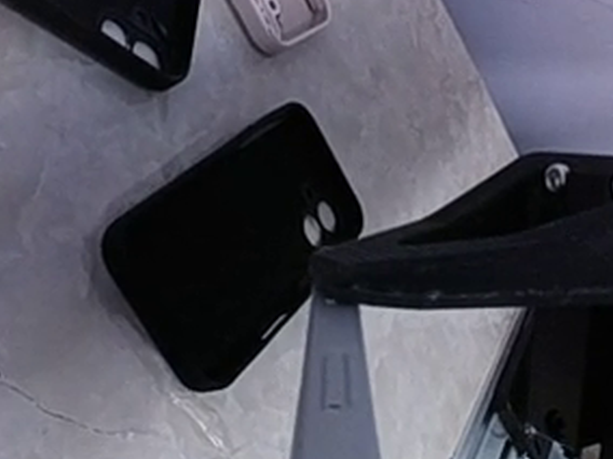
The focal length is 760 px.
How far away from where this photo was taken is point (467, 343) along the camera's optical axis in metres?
0.47

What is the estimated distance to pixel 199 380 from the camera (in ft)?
0.94

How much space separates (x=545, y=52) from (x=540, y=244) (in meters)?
0.60

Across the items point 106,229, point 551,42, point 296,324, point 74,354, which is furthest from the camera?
point 551,42

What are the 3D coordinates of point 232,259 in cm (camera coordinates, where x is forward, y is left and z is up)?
(31.7, 3.1, -1.3)

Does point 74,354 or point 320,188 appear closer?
point 74,354

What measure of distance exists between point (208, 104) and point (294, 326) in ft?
0.35

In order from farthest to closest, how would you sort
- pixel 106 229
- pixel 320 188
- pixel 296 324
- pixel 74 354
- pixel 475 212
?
pixel 320 188 > pixel 296 324 > pixel 106 229 > pixel 74 354 > pixel 475 212

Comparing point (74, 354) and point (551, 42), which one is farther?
point (551, 42)

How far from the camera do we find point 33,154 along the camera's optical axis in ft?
0.85

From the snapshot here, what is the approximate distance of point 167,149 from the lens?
31.1 cm

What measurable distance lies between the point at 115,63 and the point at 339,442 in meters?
0.25

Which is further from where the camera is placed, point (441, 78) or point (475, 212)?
point (441, 78)

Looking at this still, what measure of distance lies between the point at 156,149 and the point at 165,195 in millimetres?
22

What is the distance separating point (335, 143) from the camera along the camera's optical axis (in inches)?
16.19

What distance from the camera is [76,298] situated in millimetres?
257

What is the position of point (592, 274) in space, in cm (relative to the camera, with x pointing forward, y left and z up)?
(11.6, -4.6, -0.7)

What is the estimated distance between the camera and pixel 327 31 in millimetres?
440

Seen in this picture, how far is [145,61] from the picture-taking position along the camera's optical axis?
0.978 ft

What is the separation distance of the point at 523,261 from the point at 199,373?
0.19 metres

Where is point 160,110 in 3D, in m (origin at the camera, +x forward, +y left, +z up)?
(0.315, 0.061, 0.050)

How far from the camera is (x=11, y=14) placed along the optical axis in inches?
10.38

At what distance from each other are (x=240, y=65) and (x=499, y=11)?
1.255 feet
